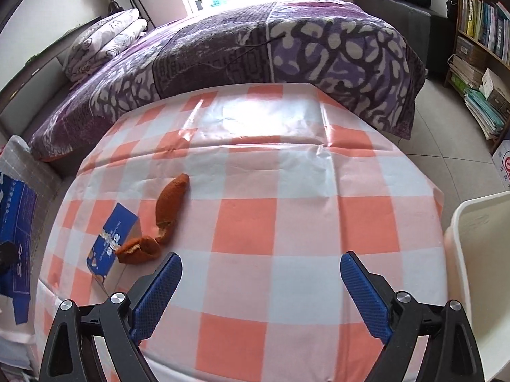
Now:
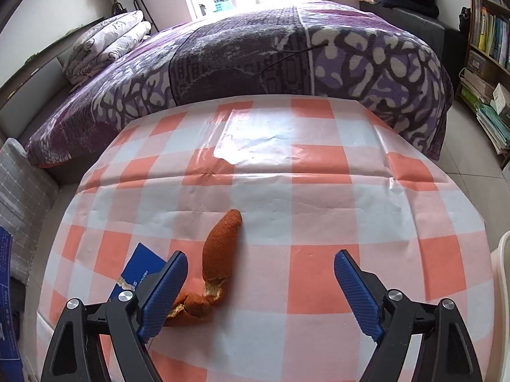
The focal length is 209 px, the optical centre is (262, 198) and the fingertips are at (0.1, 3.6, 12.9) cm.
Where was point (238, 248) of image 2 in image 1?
[183, 202]
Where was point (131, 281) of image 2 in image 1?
[109, 231]
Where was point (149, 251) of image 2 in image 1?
[125, 208]
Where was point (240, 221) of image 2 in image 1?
[186, 182]
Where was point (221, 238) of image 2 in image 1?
[168, 192]
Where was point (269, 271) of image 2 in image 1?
[202, 218]
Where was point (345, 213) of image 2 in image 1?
[269, 174]
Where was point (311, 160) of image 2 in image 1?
[250, 134]
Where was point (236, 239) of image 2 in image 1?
[182, 195]
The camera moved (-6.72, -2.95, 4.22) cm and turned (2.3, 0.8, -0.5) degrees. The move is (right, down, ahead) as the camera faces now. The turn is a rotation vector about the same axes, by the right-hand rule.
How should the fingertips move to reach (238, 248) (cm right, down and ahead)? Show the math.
Match in image 1: (183, 202)
Lens distortion: small
Without the rotation = (183, 202) rotated by (-2.3, -0.8, 0.5) degrees = (179, 210)
Disparity in x = 179 - 238 = -59 px
Pixels from centre = 179 - 262 = -83 px
Depth = (focal length * move right - pixels from centre * move ahead) / disparity = (209 * (-6.72) - (-83) * 4.22) / (-59) = (-1404.48 - (-350.26)) / (-59) = -1054.22 / (-59) = 17.9 cm
Right of the camera ~ -2.1 cm
Down from the camera ~ 4.4 cm
Offset = (right, down, depth) - fingertips = (-2.1, 4.4, 17.9) - (0.1, 3.6, 12.9) = (-2.2, 0.8, 5.0) cm
Is that point where the fingertips would close? no
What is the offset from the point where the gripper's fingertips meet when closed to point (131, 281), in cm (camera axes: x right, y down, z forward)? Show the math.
Match in image 1: (109, 231)
Lens distortion: too large to triangulate
Depth ~ 14.8 cm
Right of the camera ~ -11.7 cm
Down from the camera ~ 7.4 cm
Offset = (right, down, depth) - fingertips = (-11.7, 7.4, 14.8) - (0.1, 3.6, 12.9) = (-11.8, 3.8, 1.9) cm
Is that point where the fingertips would close? no
